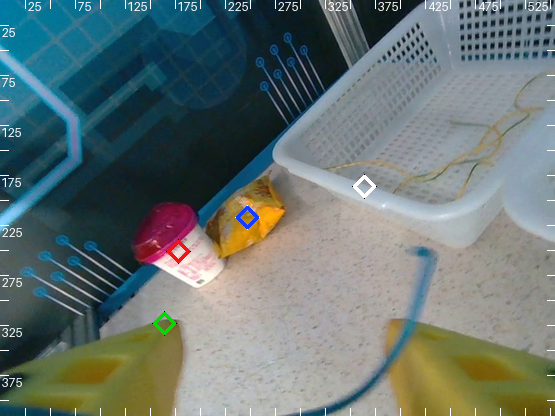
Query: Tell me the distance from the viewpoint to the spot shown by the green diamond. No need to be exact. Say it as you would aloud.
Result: Nine centimetres.
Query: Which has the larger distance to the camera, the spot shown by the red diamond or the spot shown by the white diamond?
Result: The spot shown by the red diamond.
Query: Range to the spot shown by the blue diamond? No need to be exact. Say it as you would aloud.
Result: Forty-seven centimetres.
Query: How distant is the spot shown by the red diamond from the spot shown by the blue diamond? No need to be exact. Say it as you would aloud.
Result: Ten centimetres.
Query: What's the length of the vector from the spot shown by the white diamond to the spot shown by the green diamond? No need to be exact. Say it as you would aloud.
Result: Twenty-four centimetres.
